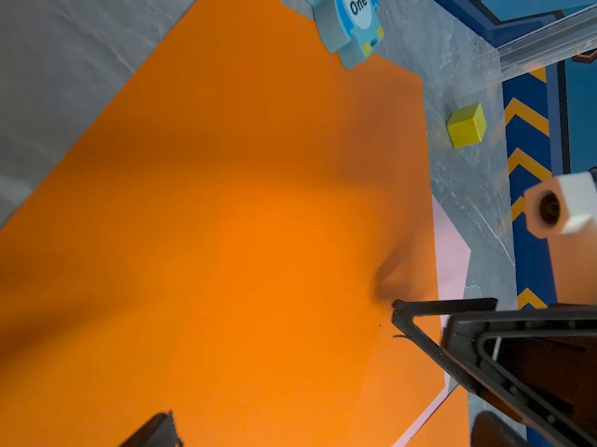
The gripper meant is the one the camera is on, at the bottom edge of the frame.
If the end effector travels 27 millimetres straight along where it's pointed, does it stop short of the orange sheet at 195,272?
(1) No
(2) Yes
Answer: (2) Yes
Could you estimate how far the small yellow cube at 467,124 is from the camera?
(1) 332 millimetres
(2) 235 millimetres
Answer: (1) 332 millimetres
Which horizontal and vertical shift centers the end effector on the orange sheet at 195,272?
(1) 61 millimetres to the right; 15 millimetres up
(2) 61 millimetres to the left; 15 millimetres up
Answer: (2) 61 millimetres to the left; 15 millimetres up
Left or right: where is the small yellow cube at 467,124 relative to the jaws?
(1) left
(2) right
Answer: (2) right
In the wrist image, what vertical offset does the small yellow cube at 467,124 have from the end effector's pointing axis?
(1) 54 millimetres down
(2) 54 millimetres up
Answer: (2) 54 millimetres up
